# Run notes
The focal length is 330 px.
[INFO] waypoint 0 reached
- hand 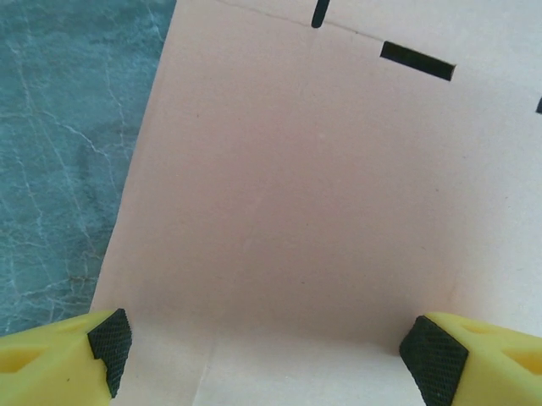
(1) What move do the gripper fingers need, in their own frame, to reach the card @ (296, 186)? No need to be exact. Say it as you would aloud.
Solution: Seven millimetres right; thirty-six millimetres up; seventeen millimetres forward.
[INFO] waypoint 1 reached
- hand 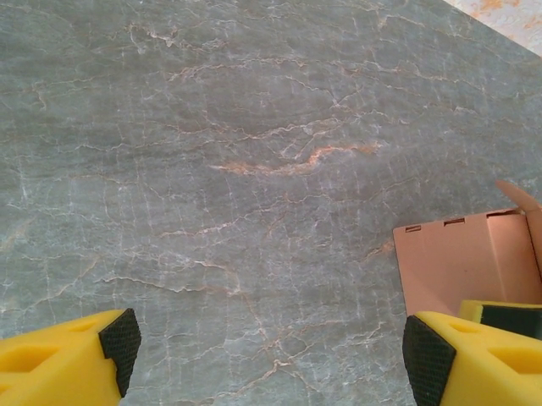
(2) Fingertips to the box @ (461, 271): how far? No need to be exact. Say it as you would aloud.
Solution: Two hundred thirty-one millimetres.
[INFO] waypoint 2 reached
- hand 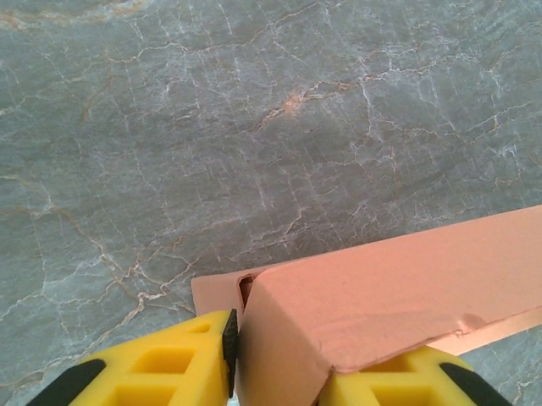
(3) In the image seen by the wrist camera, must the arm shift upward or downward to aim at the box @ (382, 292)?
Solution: Up.
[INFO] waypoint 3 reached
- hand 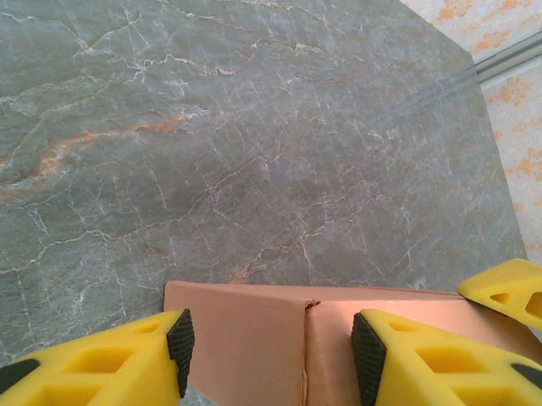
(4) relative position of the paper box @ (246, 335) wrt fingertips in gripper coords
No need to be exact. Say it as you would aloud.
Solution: Eight millimetres left; sixteen millimetres down; twelve millimetres forward.
